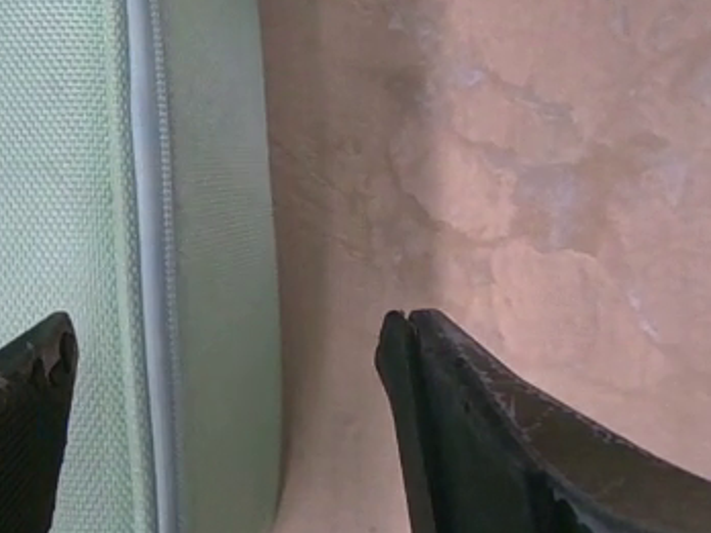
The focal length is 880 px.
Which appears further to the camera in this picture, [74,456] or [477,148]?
[477,148]

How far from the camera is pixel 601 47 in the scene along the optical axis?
0.248 meters

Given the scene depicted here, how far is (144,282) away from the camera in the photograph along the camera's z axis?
176 mm

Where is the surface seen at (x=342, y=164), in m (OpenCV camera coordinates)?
(-0.004, -0.031, 0.265)

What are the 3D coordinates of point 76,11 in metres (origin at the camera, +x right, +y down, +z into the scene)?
(-0.058, -0.053, 0.175)

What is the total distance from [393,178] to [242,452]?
0.090 meters

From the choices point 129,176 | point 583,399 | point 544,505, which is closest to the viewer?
point 544,505

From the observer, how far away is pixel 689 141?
24.4 cm

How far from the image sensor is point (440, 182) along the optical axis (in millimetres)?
259

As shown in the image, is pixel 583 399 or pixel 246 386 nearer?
pixel 246 386

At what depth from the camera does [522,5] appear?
252 mm

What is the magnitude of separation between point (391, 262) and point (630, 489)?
18.3 cm

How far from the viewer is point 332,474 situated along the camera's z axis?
10.63 inches

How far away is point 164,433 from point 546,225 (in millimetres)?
127

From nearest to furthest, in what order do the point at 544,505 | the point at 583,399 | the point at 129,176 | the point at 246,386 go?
the point at 544,505 < the point at 129,176 < the point at 246,386 < the point at 583,399

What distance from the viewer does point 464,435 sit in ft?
0.392

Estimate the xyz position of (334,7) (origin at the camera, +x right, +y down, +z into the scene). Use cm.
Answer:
(-0.7, -8.0, 26.4)

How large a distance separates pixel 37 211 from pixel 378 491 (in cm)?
13.8

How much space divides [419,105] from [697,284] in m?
0.091

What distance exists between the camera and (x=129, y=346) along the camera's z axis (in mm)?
175

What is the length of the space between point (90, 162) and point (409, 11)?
12.2 cm

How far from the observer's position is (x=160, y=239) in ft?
0.581

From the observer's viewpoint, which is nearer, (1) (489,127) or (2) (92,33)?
(2) (92,33)
